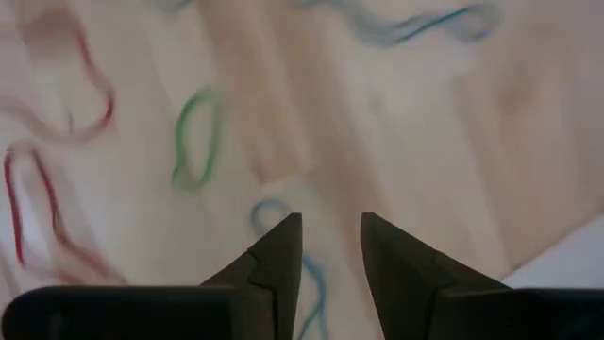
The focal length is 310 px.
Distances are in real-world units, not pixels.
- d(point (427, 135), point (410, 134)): 1.3 centimetres
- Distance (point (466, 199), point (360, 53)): 12.8 centimetres
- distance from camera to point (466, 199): 21.9 centimetres
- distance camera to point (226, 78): 22.4 centimetres
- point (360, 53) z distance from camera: 21.7 centimetres
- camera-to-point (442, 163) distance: 21.9 centimetres
